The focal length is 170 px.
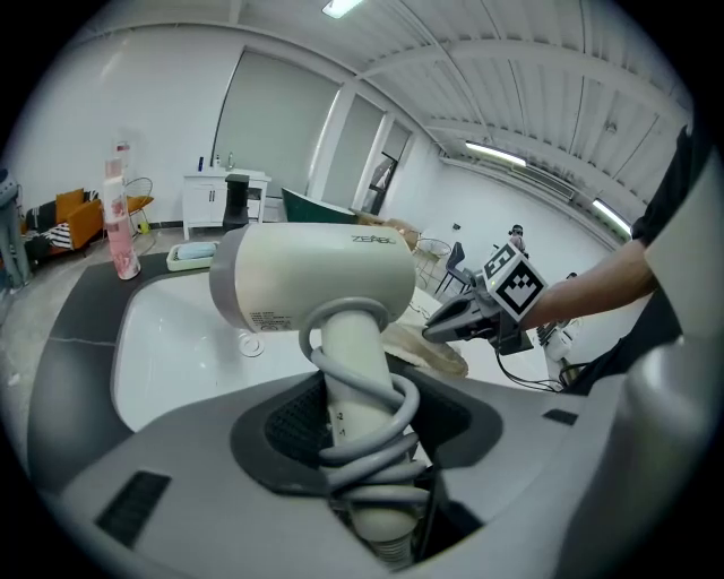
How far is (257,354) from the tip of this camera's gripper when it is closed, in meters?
0.33

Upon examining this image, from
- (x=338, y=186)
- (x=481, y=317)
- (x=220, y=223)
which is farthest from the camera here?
(x=338, y=186)

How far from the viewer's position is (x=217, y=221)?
5.124 ft

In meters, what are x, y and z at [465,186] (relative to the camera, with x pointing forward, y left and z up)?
(3.444, -2.563, 2.531)

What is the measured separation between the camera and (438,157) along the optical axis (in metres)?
3.43

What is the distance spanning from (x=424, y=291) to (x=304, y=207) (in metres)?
1.99

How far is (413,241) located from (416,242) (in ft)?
0.30

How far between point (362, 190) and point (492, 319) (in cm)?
343.3

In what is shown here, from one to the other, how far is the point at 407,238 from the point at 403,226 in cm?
21.9

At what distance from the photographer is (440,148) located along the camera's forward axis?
10.778 feet

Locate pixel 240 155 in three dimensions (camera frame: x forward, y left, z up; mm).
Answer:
(1638, 1613, 1781)

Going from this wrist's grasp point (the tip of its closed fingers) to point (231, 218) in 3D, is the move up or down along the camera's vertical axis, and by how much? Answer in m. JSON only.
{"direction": "up", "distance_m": 0.165}

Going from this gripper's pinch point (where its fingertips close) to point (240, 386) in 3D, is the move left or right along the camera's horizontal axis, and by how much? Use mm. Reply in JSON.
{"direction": "left", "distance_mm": 235}

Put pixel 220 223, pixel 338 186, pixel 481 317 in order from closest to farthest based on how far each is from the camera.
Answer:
pixel 481 317 < pixel 220 223 < pixel 338 186

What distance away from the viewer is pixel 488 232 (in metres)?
3.29

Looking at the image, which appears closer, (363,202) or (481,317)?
(481,317)

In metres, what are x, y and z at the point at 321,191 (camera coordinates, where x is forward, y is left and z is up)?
(2.571, 0.655, 1.611)

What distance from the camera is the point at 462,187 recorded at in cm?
350.6

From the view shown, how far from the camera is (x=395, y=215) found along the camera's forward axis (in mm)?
3865

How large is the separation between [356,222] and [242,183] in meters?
2.62

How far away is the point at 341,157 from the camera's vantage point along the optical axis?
2.45 m

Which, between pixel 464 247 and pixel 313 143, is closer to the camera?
pixel 313 143

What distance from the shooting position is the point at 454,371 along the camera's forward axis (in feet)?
0.87

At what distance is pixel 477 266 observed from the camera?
140.25 inches

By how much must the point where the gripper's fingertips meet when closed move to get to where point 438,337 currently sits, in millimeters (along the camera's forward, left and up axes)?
(144, -115, -25)

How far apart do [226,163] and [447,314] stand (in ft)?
9.40
